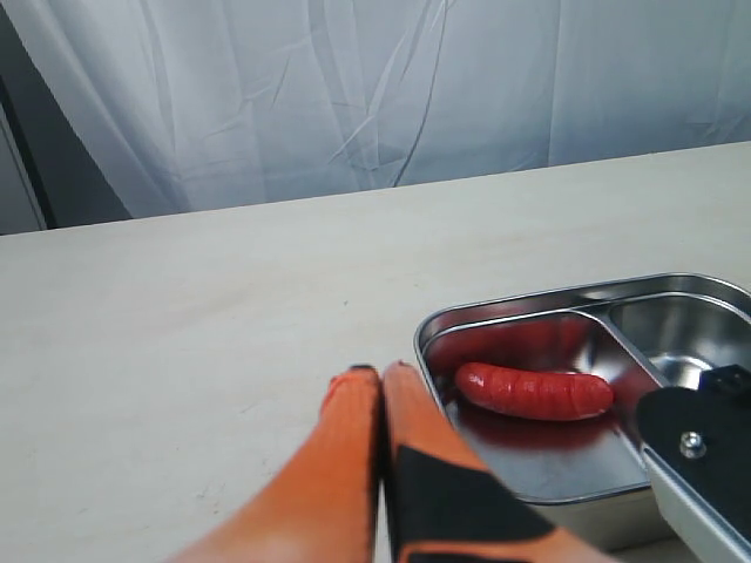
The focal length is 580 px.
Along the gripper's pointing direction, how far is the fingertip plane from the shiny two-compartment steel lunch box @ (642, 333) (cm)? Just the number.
25.0
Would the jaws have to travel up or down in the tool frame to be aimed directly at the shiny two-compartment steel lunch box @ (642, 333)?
down
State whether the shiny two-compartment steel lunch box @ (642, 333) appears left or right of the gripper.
right
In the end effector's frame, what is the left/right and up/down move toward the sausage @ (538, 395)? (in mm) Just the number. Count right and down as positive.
97, 130
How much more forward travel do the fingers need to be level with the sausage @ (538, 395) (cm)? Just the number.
19.7
